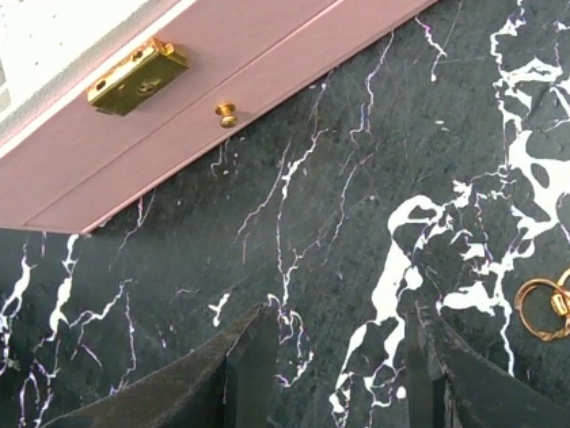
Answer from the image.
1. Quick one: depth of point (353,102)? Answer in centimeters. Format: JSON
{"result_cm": 24.0}
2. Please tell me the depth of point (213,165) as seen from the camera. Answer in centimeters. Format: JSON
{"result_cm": 27.6}
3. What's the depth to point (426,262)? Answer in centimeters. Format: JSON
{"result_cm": 21.6}
